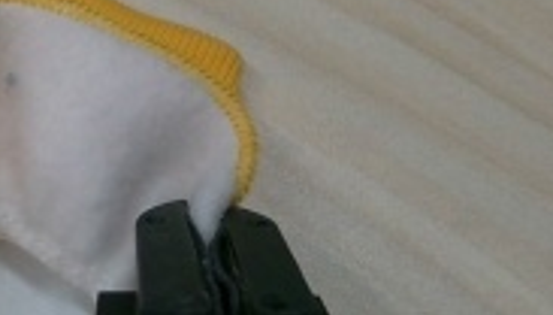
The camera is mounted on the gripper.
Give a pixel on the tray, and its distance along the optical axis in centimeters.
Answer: tray not visible
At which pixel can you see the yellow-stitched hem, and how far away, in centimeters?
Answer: 240,140, 10.6cm
